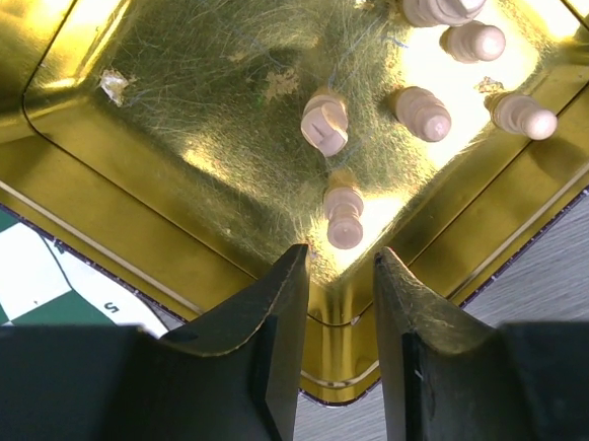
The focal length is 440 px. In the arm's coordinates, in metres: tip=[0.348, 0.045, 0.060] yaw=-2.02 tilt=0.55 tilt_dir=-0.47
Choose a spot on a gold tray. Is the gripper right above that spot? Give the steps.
Gold tray: pixel (133, 66)
Where the gripper would land: (338, 243)
Gap right in the image ≈ -0.078 m
Gap up in the image ≈ 0.061 m
Image right, in the arm's axes = (cos(yaw), sin(yaw)) = (cos(-2.02), sin(-2.02)) = (-0.434, -0.901)
Image up, in the arm's axes = (-sin(yaw), cos(yaw)) = (0.901, -0.434)
Move = gap right * image right + gap up * image up = -0.078 * (-0.434, -0.901) + 0.061 * (0.901, -0.434) = (0.089, 0.044) m
New position = tip + move = (0.348, 0.045) + (0.089, 0.044) = (0.437, 0.089) m
Length of the move = sqrt(0.089^2 + 0.044^2) = 0.099 m
Lined up (within 0.02 m)? 0.099 >= 0.02, so no
